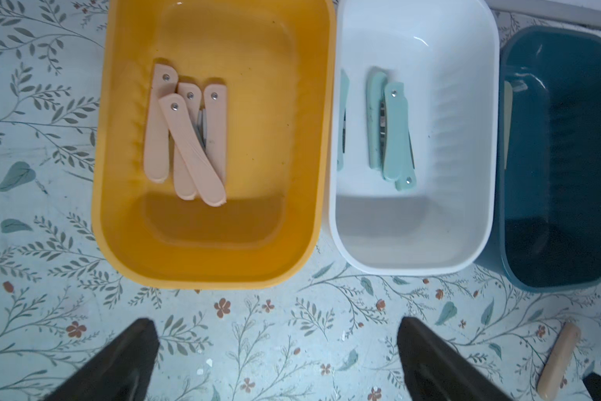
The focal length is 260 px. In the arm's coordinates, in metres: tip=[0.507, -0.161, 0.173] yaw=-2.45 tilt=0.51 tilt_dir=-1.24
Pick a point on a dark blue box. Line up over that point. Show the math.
Dark blue box: at (558, 275)
Spot straight below the gripper: (251, 241)
Error right in the picture ≈ 0.324 m
Error up in the picture ≈ -0.041 m
Picture right, in the arm's axes = (cos(yaw), sin(yaw)) = (cos(-2.45), sin(-2.45)) = (-0.770, -0.638)
Picture up, in the arm's axes = (-sin(yaw), cos(yaw)) = (0.638, -0.770)
Move = error right × picture right + error up × picture up = 0.324 × (-0.770, -0.638) + (-0.041) × (0.638, -0.770) = (-0.276, -0.175) m
New position = tip + move = (0.507, -0.161) + (-0.276, -0.175) = (0.231, -0.336) m
Distance to move = √((-0.276)² + (-0.175)²) = 0.327 m
Lined up before moving (within 0.02 m)? 0.327 ≥ 0.02, so no
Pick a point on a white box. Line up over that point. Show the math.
White box: at (414, 267)
Spot straight below the gripper: (251, 241)
Error right in the picture ≈ 0.142 m
Error up in the picture ≈ -0.019 m
Picture right, in the arm's axes = (cos(yaw), sin(yaw)) = (cos(-2.45), sin(-2.45)) = (-0.770, -0.638)
Picture up, in the arm's axes = (-sin(yaw), cos(yaw)) = (0.638, -0.770)
Move = error right × picture right + error up × picture up = 0.142 × (-0.770, -0.638) + (-0.019) × (0.638, -0.770) = (-0.121, -0.076) m
New position = tip + move = (0.507, -0.161) + (-0.121, -0.076) = (0.386, -0.237) m
Distance to move = √((-0.121)² + (-0.076)²) = 0.143 m
Lined up before moving (within 0.02 m)? 0.143 ≥ 0.02, so no
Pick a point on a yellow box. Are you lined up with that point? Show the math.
Yellow box: at (112, 134)
Spot straight below the gripper: (251, 241)
Error right in the picture ≈ -0.099 m
Error up in the picture ≈ 0.084 m
Picture right, in the arm's axes = (cos(yaw), sin(yaw)) = (cos(-2.45), sin(-2.45)) = (-0.770, -0.638)
Picture up, in the arm's axes = (-sin(yaw), cos(yaw)) = (0.638, -0.770)
Move = error right × picture right + error up × picture up = -0.099 × (-0.770, -0.638) + 0.084 × (0.638, -0.770) = (0.130, -0.002) m
New position = tip + move = (0.507, -0.161) + (0.130, -0.002) = (0.637, -0.163) m
Distance to move = √(0.130² + (-0.002)²) = 0.130 m
Lined up (within 0.02 m)? 0.130 ≥ 0.02, so no
